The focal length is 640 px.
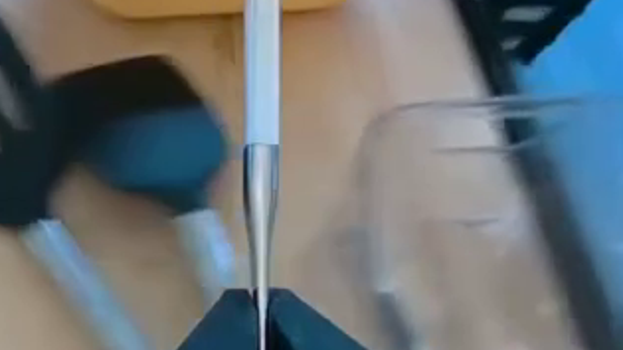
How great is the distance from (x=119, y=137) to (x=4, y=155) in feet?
0.194

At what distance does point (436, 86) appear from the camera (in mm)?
457

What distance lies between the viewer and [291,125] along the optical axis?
398mm

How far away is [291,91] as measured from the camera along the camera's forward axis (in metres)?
0.411

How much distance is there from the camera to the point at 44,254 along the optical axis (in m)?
0.295

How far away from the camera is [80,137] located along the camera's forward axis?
32.4 cm

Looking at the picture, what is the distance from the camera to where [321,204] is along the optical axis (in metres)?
0.376

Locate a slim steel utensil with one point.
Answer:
(260, 62)

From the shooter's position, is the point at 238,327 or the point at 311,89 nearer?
the point at 238,327

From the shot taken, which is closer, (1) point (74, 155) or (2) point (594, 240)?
(1) point (74, 155)

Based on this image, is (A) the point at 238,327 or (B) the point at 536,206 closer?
(A) the point at 238,327

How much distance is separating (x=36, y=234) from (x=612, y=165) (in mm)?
384

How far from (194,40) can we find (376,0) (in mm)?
146

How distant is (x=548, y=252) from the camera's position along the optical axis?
41.9 cm

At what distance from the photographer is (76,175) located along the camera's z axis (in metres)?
0.330

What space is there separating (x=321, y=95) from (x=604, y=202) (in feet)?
0.652

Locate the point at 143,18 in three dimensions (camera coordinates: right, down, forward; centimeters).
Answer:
(-10.7, -9.9, 39.9)

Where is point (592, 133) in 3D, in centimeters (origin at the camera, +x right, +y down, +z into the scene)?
(19.1, -2.8, 48.9)
